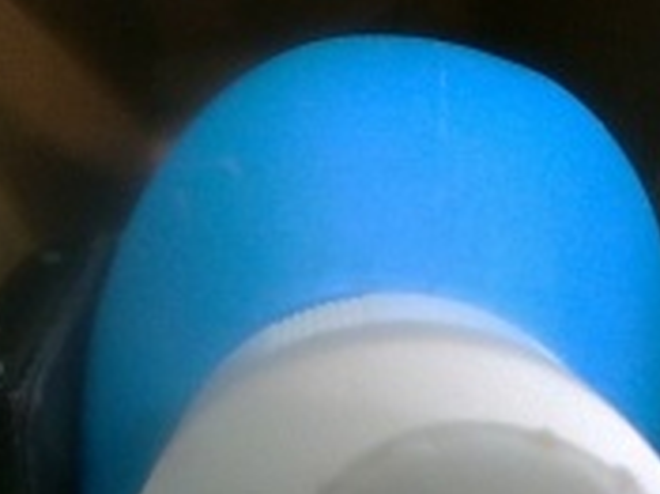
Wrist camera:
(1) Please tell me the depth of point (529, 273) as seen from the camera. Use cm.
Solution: 7.5 centimeters
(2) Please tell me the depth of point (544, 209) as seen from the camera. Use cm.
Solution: 7.6 centimeters
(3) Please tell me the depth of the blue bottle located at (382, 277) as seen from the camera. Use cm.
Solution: 7.1 centimeters
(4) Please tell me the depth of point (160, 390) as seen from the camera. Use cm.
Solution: 7.4 centimeters
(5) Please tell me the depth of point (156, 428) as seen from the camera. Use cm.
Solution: 7.4 centimeters
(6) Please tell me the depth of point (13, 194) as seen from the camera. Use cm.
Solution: 9.8 centimeters
